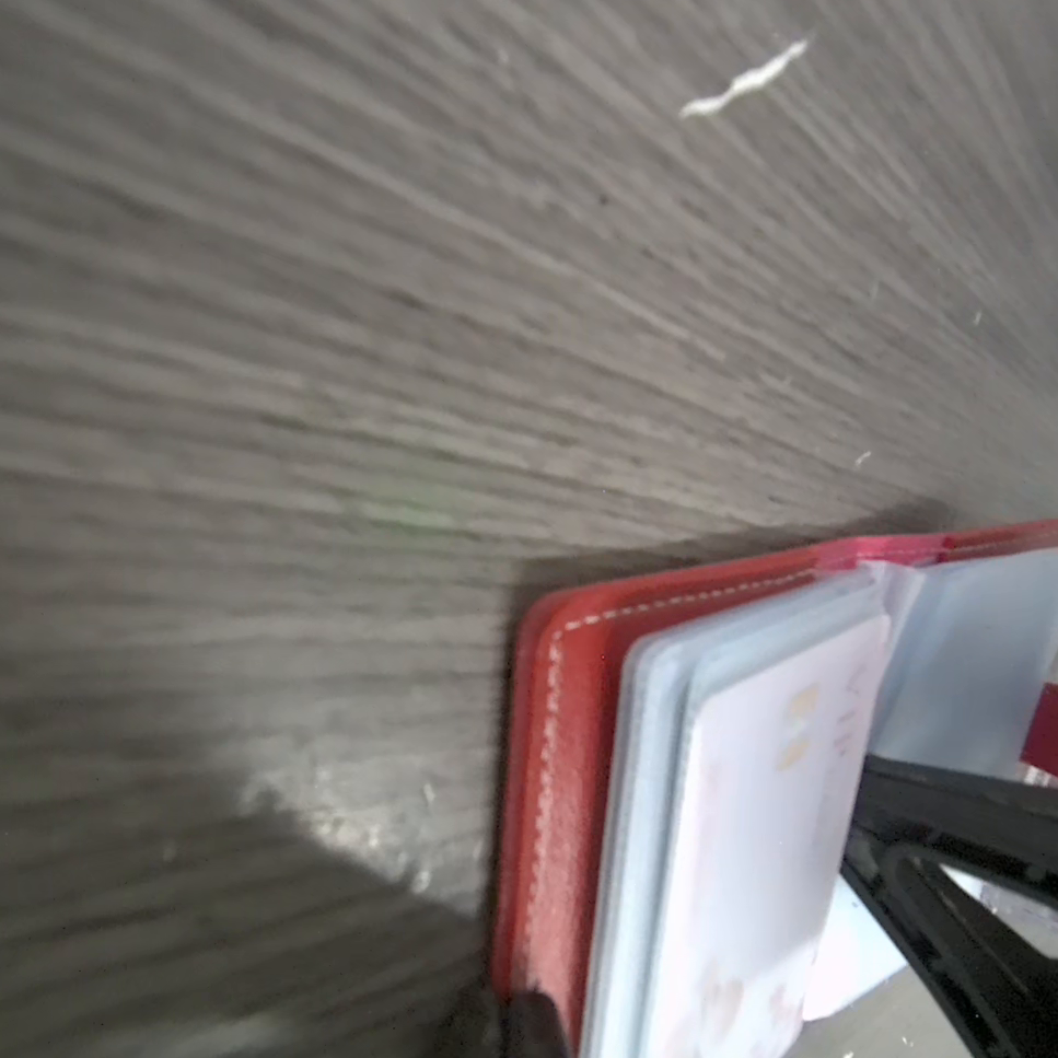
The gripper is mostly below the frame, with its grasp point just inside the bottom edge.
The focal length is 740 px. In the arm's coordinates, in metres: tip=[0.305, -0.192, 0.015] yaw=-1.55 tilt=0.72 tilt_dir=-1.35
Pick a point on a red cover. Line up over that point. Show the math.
Red cover: pixel (578, 635)
Where the gripper would land: (480, 1050)
Gap right in the picture ≈ 0.009 m
Gap up in the picture ≈ 0.053 m
Picture right, in the arm's axes = (cos(yaw), sin(yaw)) = (cos(-1.55), sin(-1.55)) = (0.021, -1.000)
Picture up, in the arm's axes = (-sin(yaw), cos(yaw)) = (1.000, 0.021)
Move = gap right * picture right + gap up * picture up = 0.009 * (0.021, -1.000) + 0.053 * (1.000, 0.021) = (0.053, -0.008) m
Goal = tip + move = (0.305, -0.192) + (0.053, -0.008) = (0.358, -0.200) m
Length of the move = sqrt(0.053^2 + (-0.008)^2) = 0.054 m
Lined up before moving (within 0.02 m)? 0.054 >= 0.02, so no
